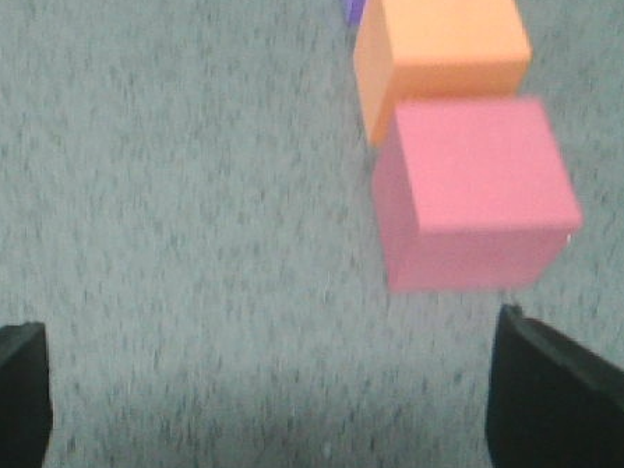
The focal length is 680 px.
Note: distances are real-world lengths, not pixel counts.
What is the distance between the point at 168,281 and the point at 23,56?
150 millimetres

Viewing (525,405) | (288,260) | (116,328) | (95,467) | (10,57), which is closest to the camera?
(525,405)

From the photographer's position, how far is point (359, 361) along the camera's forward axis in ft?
0.912

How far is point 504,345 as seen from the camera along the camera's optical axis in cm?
10.6

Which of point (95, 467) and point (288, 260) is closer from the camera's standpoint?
point (95, 467)

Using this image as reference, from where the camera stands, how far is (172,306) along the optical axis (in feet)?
0.925

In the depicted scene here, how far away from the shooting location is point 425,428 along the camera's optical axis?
26.8cm

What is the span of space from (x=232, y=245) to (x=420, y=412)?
0.338 feet

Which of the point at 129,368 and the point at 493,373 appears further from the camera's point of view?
the point at 129,368

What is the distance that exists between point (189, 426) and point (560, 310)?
0.160 metres

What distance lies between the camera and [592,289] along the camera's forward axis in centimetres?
30.4

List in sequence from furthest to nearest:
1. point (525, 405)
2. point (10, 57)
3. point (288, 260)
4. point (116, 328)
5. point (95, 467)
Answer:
point (10, 57) > point (288, 260) > point (116, 328) > point (95, 467) > point (525, 405)

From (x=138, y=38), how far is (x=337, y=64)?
0.105 m

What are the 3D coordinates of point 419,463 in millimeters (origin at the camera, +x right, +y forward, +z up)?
(39, 261, -84)

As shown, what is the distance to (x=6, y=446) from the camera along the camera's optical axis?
91 mm

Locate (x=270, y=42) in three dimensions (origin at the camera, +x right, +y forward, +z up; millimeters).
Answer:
(-22, 358, 101)

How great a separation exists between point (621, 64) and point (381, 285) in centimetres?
18.8

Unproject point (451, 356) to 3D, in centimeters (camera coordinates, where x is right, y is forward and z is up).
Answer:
(5.6, 28.3, -4.9)

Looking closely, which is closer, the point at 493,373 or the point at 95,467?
the point at 493,373

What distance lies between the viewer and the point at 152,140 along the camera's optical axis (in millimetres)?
322

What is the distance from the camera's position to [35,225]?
0.294 metres

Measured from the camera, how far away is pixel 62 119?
0.323m

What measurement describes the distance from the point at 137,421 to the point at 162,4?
0.223 meters
